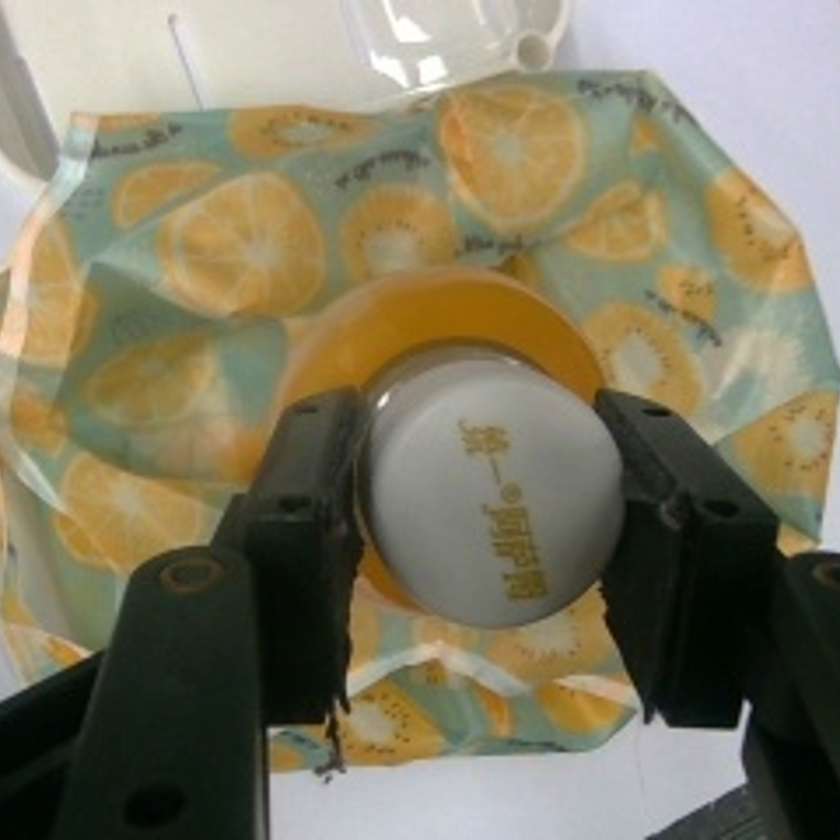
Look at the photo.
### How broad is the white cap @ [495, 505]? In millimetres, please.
30 mm

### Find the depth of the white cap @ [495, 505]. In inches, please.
3.5 in

